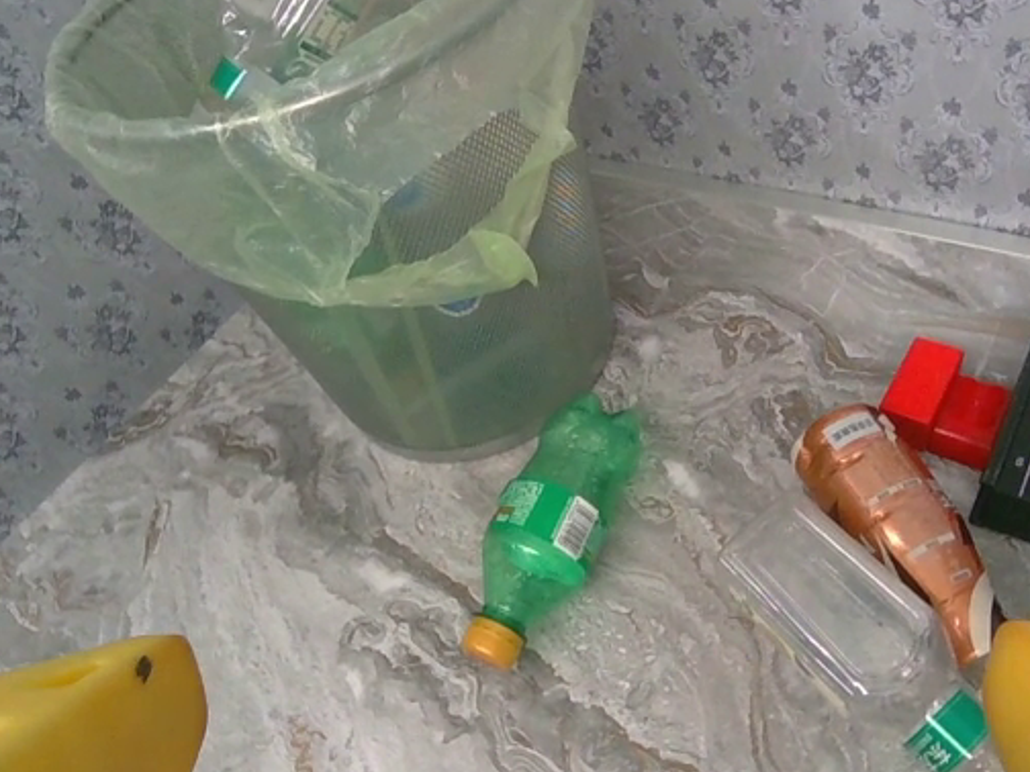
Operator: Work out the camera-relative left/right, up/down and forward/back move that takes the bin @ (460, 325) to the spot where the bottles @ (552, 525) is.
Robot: 2.0 in to the right, then 4.2 in down, then 0.4 in back
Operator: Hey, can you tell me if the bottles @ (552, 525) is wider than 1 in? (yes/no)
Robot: yes
